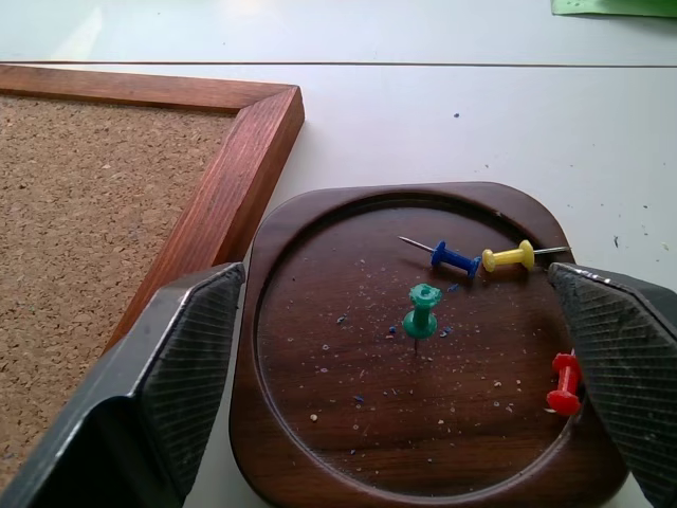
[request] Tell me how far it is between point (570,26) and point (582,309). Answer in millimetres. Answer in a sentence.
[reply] The distance is about 185 mm.
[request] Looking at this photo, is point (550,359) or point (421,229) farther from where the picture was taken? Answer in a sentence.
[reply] It's point (421,229).
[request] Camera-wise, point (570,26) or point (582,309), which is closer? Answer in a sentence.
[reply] The nearer one is point (582,309).
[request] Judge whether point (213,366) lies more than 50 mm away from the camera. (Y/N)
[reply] Y.
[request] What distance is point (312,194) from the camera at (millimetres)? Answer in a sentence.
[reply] The depth is 132 mm.
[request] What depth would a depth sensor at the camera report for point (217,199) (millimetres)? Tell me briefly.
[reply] Maybe 133 mm.
